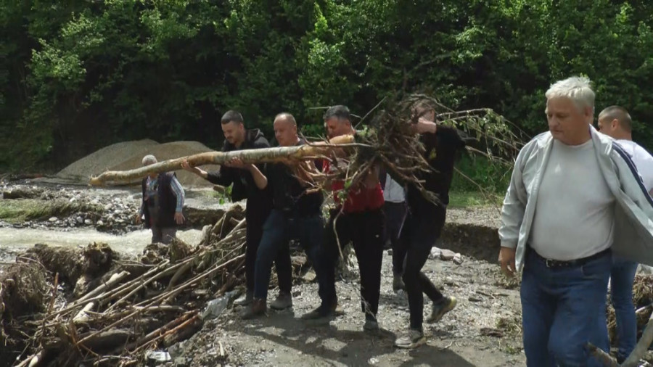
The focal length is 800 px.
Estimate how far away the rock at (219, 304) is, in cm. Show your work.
Edges: (200, 313), (238, 294)
Real size ≈ 41.3 cm
Size in pixels = √((238 − 200)² + (313 − 294)²) = 42 px
Depth = focal length × real size / size in pixels = 800 × 41.3 / 42 = 786.7 cm
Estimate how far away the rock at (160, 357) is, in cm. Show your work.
Edges: (145, 357), (171, 357)
Real size ≈ 23.9 cm
Size in pixels = 171 − 145 = 26 px
Depth = focal length × real size / size in pixels = 800 × 23.9 / 26 = 735.4 cm
